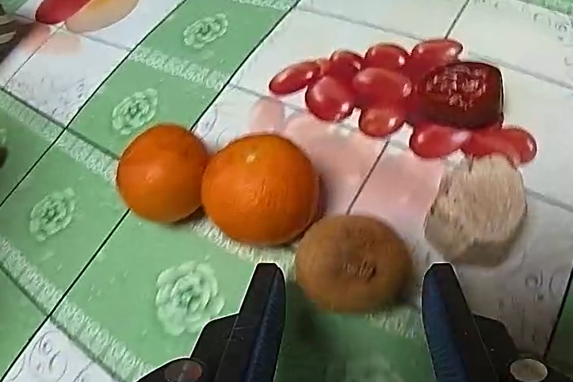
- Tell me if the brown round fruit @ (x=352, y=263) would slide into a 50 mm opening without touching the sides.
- Yes.
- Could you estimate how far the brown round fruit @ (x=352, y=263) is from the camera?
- 113 mm.
